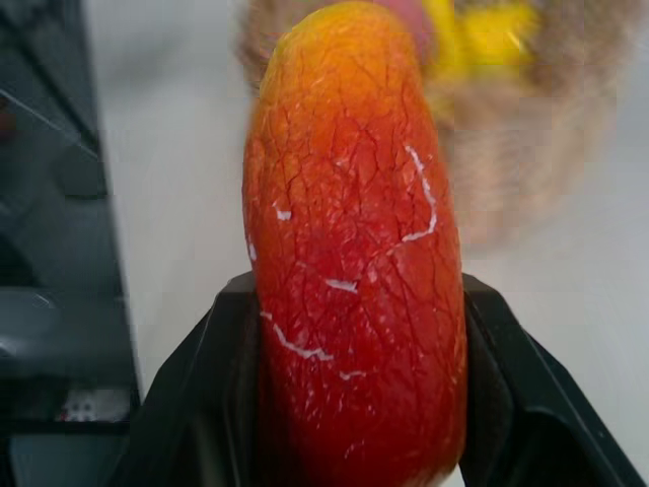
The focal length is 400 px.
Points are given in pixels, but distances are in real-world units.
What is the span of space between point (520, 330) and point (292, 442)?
4.0cm

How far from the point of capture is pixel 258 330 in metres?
0.066

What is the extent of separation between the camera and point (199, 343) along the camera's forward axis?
0.061 metres

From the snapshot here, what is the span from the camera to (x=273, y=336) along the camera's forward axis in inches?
2.49

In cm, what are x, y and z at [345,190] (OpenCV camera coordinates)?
(0.4, -0.8, 6.2)

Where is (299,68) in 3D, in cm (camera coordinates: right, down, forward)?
(-0.4, -3.2, 7.4)

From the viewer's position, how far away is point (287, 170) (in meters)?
0.066

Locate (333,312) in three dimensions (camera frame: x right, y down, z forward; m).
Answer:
(0.002, 0.010, 0.059)

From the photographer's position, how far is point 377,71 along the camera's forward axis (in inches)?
2.81

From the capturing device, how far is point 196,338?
63mm

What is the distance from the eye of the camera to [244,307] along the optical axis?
66mm

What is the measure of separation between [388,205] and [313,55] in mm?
33

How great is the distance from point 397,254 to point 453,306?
0.042 feet

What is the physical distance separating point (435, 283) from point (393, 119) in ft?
0.093

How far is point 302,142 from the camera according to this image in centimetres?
6.7

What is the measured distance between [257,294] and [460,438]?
4.0cm

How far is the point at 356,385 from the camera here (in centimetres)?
5.7
